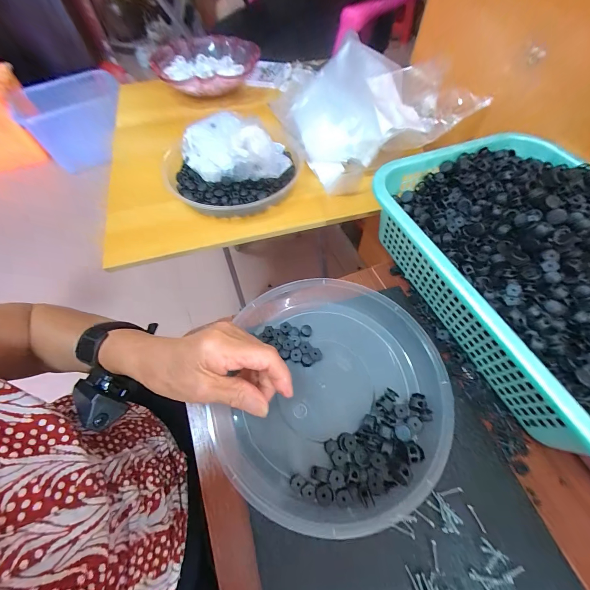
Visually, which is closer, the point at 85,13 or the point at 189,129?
the point at 189,129

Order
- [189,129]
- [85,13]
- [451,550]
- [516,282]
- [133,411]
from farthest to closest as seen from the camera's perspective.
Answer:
[85,13]
[189,129]
[133,411]
[516,282]
[451,550]

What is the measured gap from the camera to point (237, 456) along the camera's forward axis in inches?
10.10

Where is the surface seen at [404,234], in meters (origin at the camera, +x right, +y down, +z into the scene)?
(0.136, -0.075, 0.328)

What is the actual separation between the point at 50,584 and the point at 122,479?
83mm

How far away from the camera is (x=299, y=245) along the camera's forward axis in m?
1.067

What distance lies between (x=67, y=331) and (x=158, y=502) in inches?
7.88

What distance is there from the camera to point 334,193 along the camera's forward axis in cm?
46.3

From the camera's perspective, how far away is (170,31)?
175.6 centimetres

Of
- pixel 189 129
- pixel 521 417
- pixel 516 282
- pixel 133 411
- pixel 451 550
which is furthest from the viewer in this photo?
pixel 189 129

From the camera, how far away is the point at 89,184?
51.85 inches

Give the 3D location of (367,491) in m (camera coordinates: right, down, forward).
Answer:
(0.064, 0.175, 0.236)

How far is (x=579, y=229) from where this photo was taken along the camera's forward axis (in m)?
0.284

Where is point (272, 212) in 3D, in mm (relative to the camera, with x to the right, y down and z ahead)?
(-38, -138, 446)

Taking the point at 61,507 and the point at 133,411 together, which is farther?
the point at 133,411

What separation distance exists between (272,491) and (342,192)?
17.04 inches

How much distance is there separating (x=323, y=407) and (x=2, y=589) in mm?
250

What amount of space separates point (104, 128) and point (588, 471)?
161.8 cm

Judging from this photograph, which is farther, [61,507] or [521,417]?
[521,417]

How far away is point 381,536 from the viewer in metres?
0.231

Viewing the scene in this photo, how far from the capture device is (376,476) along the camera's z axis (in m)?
0.242

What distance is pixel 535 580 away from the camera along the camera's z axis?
217 mm

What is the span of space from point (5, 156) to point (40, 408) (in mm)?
1679
